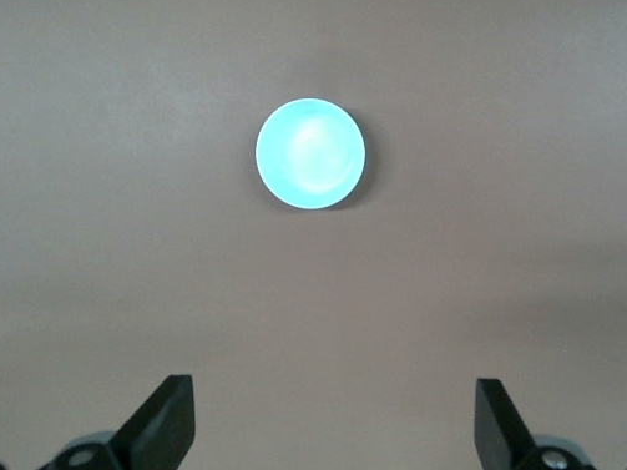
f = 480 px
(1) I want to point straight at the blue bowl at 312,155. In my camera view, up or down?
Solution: The answer is up.
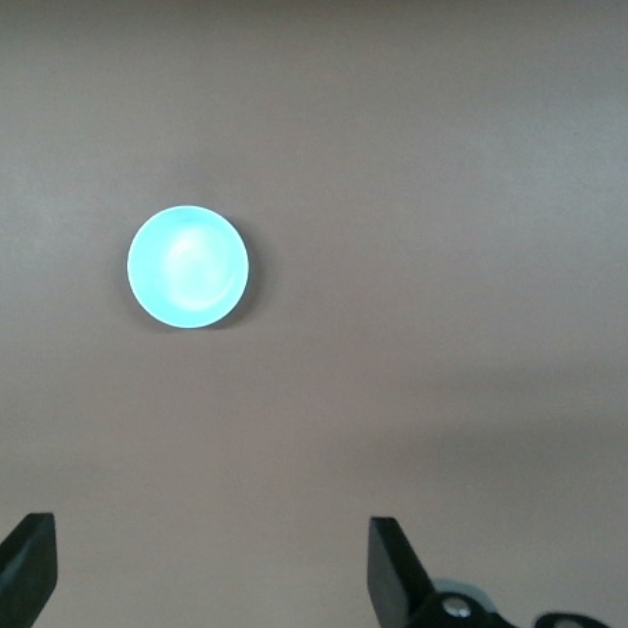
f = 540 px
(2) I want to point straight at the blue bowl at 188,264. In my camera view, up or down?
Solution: The answer is up.
